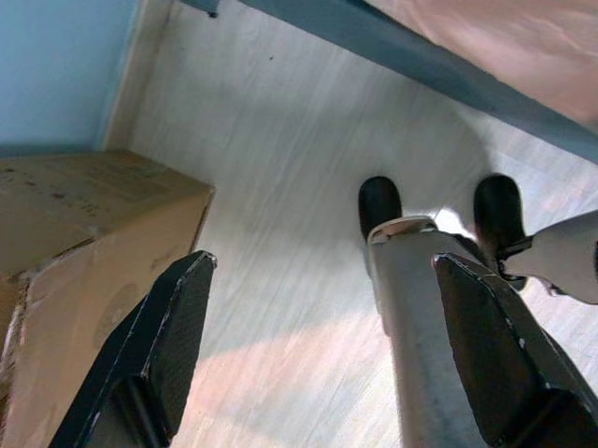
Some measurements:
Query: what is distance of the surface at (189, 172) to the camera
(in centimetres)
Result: 69.0 cm.
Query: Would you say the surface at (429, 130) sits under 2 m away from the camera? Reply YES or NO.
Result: YES.
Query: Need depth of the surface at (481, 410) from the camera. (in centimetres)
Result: 8.3 cm.
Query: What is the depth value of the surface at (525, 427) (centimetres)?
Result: 7.2 cm.
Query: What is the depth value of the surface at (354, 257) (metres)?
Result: 0.683 m.
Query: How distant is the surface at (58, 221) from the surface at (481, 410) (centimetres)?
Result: 40.4 cm.
